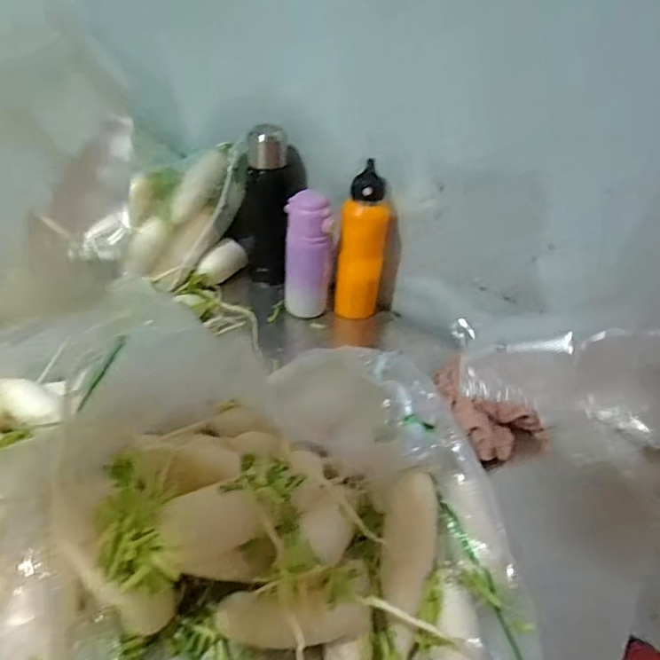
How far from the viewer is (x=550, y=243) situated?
754 millimetres

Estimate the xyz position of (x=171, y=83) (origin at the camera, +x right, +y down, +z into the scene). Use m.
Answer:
(-0.265, -0.412, 0.903)

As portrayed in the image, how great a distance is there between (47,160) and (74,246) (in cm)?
13.0

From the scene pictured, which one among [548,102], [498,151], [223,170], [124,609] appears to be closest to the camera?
[124,609]

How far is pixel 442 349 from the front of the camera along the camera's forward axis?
958 mm

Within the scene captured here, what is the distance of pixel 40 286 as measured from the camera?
28.14 inches

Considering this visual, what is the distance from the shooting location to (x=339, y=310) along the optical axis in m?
0.946

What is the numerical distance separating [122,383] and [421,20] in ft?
2.027

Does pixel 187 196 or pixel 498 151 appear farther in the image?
pixel 187 196

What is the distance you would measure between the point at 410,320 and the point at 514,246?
24.4 centimetres

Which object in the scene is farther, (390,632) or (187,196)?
(187,196)

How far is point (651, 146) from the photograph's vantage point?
55.3 centimetres

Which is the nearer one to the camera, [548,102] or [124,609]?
[124,609]

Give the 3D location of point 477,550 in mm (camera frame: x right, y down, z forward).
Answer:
(155, 232, 567)

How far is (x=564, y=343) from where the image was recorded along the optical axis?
12.76 inches

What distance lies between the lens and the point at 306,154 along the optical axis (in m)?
0.911

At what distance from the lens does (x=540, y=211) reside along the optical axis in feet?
2.429

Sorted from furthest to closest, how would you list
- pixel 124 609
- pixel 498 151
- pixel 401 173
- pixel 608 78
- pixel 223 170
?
pixel 223 170 → pixel 401 173 → pixel 498 151 → pixel 608 78 → pixel 124 609

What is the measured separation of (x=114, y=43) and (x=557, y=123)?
682 millimetres

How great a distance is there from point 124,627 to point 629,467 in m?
0.620

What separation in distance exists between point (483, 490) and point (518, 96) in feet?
1.615

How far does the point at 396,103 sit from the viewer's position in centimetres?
80.4

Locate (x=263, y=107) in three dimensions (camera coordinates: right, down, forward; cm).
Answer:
(-11.0, -37.0, 89.8)
